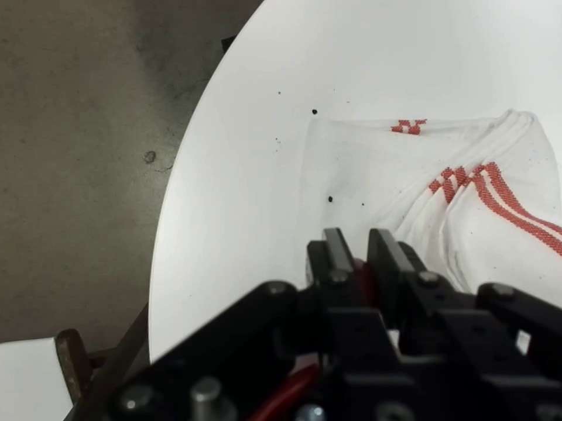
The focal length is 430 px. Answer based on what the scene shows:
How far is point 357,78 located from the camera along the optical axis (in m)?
0.385

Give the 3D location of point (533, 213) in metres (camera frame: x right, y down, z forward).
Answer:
(0.204, 0.003, 0.350)

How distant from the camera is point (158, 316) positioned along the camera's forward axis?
382 mm

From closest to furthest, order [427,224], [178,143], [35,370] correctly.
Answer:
[427,224]
[35,370]
[178,143]

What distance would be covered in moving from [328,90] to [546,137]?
0.182 m

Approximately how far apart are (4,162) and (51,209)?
0.580ft

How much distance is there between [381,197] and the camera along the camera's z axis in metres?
0.367

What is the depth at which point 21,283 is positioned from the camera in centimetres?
113.1

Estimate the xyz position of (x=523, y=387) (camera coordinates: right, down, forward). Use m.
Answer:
(0.044, 0.033, 0.079)

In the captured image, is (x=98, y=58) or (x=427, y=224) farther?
(x=98, y=58)

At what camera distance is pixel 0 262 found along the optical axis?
3.711 feet

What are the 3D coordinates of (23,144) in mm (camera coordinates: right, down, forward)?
(-683, -175, 1133)

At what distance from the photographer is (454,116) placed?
0.382 metres

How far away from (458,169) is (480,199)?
0.030 m

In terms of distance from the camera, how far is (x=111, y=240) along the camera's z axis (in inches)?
44.50

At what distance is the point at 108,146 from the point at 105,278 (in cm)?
35.0

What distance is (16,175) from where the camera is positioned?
44.60 inches

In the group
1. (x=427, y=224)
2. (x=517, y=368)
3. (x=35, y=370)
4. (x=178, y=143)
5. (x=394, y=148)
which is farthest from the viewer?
(x=178, y=143)

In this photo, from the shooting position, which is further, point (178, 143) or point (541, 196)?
point (178, 143)

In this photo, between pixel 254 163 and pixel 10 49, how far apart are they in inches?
42.88

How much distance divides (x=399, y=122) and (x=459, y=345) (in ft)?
1.028

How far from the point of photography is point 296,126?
0.385m

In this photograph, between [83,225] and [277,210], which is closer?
[277,210]
